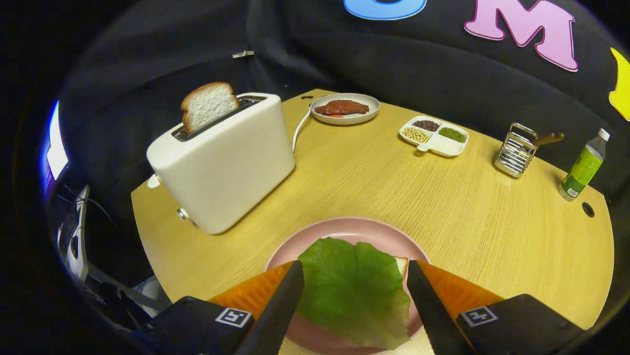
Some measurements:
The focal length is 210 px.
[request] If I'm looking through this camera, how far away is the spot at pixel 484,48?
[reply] 32.5 centimetres
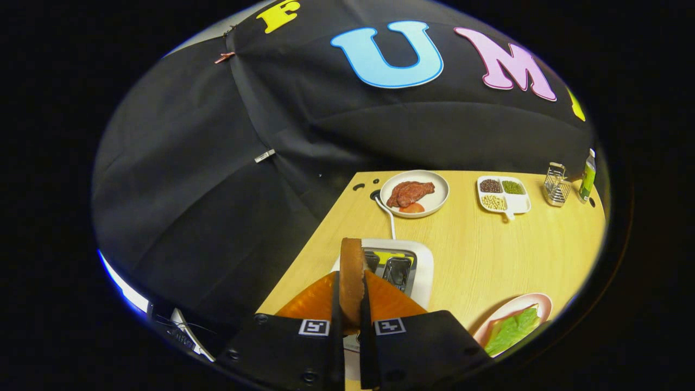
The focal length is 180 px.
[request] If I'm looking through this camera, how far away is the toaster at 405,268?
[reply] 16.7 centimetres
